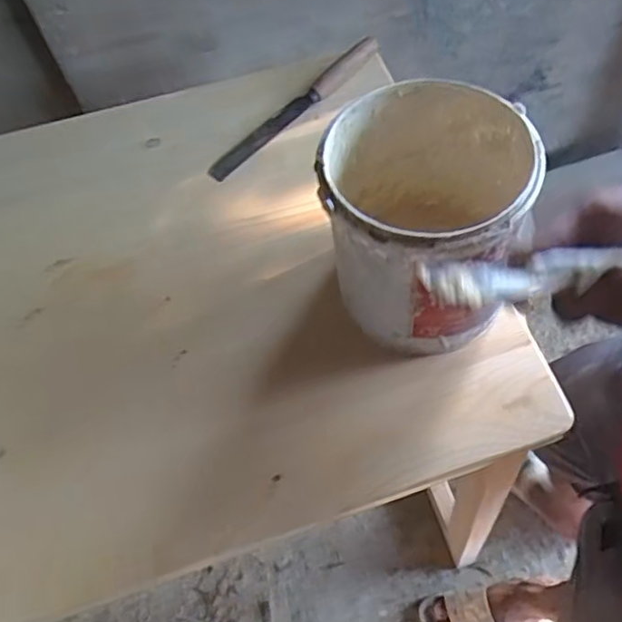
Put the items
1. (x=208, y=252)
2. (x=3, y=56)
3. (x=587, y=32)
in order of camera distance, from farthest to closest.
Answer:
(x=587, y=32) → (x=3, y=56) → (x=208, y=252)

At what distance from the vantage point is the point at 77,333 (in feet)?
2.220

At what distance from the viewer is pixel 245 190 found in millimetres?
754

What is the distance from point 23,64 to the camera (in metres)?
0.978

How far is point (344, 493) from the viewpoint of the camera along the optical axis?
0.559 metres

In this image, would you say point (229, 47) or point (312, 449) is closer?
point (312, 449)

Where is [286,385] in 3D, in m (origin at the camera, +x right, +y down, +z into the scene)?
(-0.023, 0.071, 0.610)

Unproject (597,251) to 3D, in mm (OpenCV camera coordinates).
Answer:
(162, -33, 341)

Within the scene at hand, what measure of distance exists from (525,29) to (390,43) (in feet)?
0.990

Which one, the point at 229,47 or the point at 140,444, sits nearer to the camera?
the point at 140,444

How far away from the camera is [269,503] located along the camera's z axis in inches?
22.10

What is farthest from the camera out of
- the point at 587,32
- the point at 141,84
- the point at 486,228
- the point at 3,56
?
the point at 587,32

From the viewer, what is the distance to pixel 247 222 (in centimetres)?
73.1

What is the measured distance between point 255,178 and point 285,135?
72 mm

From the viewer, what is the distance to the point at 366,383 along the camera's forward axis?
1.978 feet

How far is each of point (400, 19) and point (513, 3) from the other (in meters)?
0.241

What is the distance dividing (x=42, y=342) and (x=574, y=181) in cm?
133.3

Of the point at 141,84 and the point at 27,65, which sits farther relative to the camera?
the point at 141,84

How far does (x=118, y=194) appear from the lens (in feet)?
2.664

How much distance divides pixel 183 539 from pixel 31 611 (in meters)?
0.129

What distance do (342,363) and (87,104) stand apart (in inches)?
28.28

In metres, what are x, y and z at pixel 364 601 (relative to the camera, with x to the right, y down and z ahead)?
(0.108, 0.563, 1.252)

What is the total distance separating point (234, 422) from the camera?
592mm
